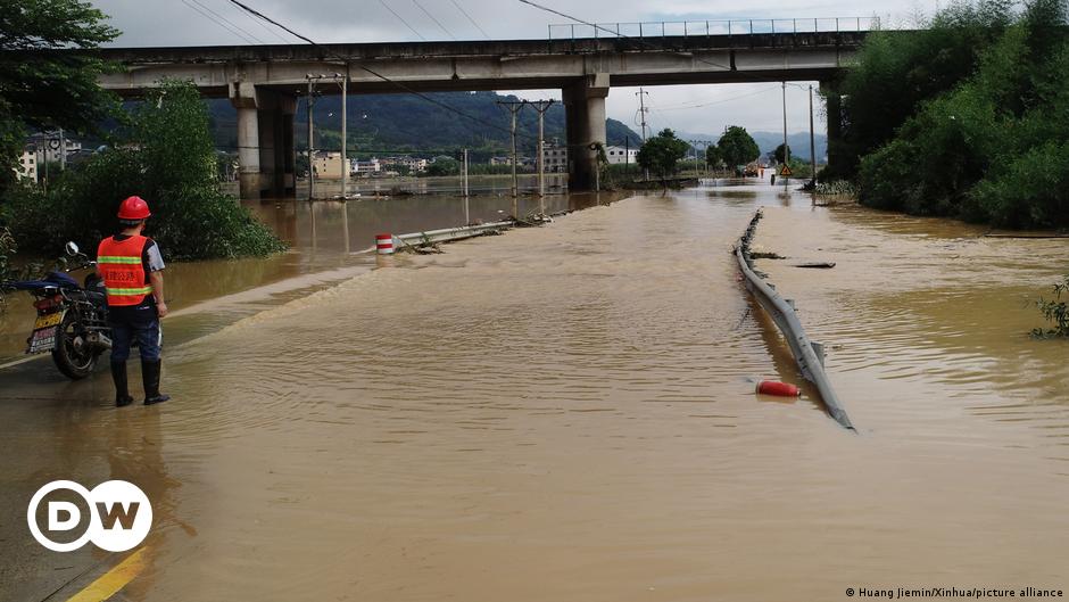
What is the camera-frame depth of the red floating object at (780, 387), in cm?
765.2
